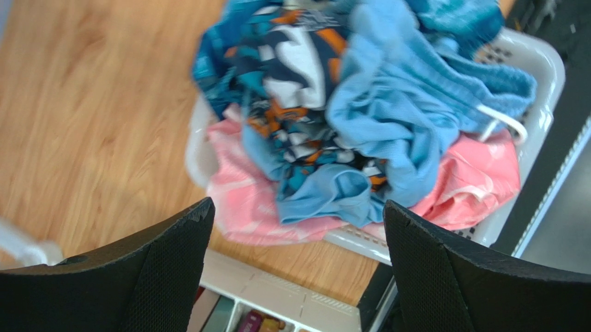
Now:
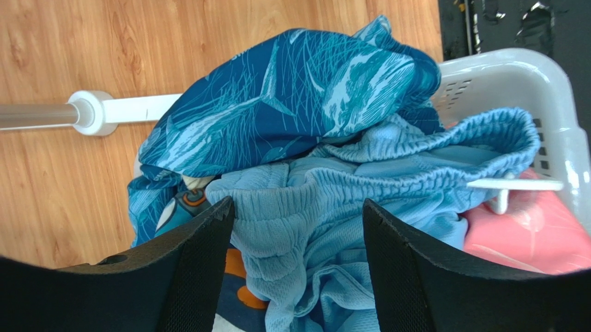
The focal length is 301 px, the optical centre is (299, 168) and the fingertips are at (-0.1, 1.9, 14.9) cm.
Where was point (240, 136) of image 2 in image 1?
out of view
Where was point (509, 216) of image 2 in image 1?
[484, 144]
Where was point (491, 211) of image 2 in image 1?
[474, 139]
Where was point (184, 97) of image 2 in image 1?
out of view
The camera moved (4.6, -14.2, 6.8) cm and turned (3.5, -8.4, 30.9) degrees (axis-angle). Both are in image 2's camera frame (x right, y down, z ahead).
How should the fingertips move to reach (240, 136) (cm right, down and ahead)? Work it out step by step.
In image 1: out of view, so can't triangulate
Estimated depth ≈ 19.0 cm
Right of the camera = (x - centre x) × depth / focal length = (240 - 299) × 19.0 / 301 = -3.7 cm
Down from the camera = (y - centre y) × depth / focal length = (136 - 168) × 19.0 / 301 = -2.0 cm
From the fingertips = (right, down, depth) - fingertips = (-3.7, -2.0, 19.0) - (-0.1, 1.9, 14.9) = (-3.6, -3.9, 4.1) cm
Between the fingers? no
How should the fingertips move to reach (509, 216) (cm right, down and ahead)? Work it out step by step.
In image 1: (484, 144)
Lens distortion: small
Corrected for the turn = (484, 144) rotated by (-3.5, 8.4, -30.9) degrees = (507, 48)
Parallax in y = 48 - 216 = -168 px
Pixels from centre = 48 - 168 = -120 px
Depth = (focal length × move down - pixels from centre × move ahead) / parallax = (301 × (-14.2) - (-120) × 6.8) / (-168) = (-4274.2 - (-816)) / (-168) = -3458.2 / (-168) = 20.6 cm
Right of the camera ≈ 14.6 cm
Down from the camera ≈ 3.3 cm
From the fingertips = (right, down, depth) - fingertips = (14.6, 3.3, 20.6) - (-0.1, 1.9, 14.9) = (14.7, 1.4, 5.7) cm
Between the fingers? no
